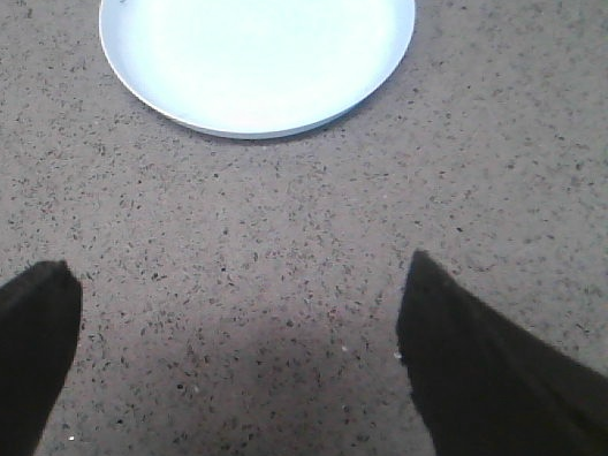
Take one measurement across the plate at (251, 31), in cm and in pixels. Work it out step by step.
Actual size ≈ 17.8 cm
Edge pixels: (100, 31), (411, 31)
Size in the image = 411 - 100 = 311 px
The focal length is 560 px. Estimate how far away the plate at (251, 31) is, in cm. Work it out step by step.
Distance = focal length * actual size / size in the image = 560 * 17.8 / 311 = 32.1 cm
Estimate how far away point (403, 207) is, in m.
0.282
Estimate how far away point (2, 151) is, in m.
0.314
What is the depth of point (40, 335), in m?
0.095
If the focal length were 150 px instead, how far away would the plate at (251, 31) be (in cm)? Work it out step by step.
Distance = focal length * actual size / size in the image = 150 * 17.8 / 311 = 8.6 cm
